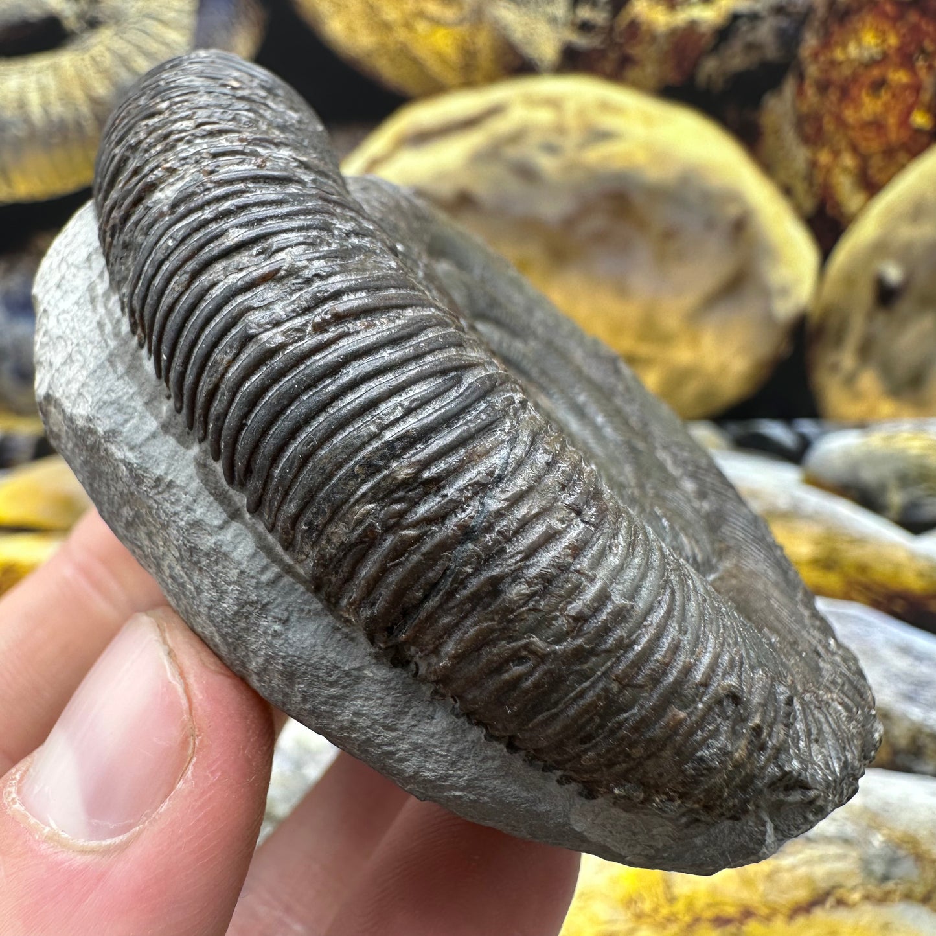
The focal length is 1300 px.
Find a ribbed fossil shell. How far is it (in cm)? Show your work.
Location: (465, 468)
Edge pixels: (111, 125), (819, 816)
Size in the image = sqrt((819 - 111)^2 + (816 - 125)^2) = 989 px
Physical size ≈ 9.0 cm
Distance from the camera = focal length * physical size / size in the image = 1300 * 9.0 / 989 = 11.8 cm
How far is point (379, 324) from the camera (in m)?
0.12
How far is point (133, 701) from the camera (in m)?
0.12
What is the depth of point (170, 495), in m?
0.12
